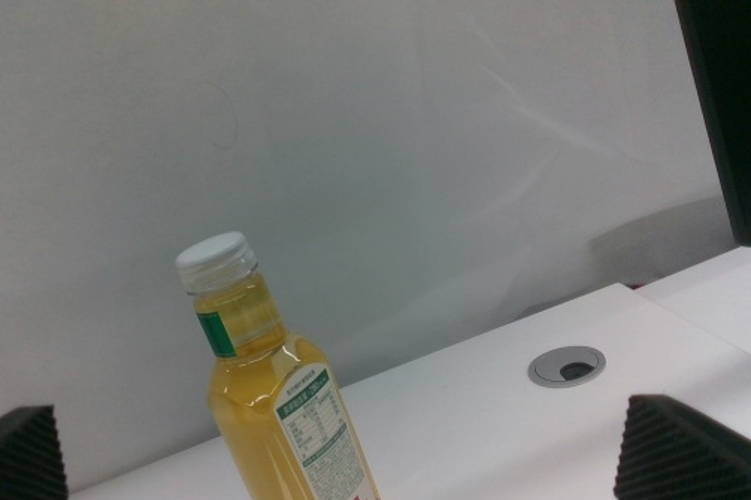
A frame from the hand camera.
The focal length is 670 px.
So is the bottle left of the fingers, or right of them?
I'd say left.
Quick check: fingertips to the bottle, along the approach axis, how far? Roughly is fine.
Approximately 20 cm.
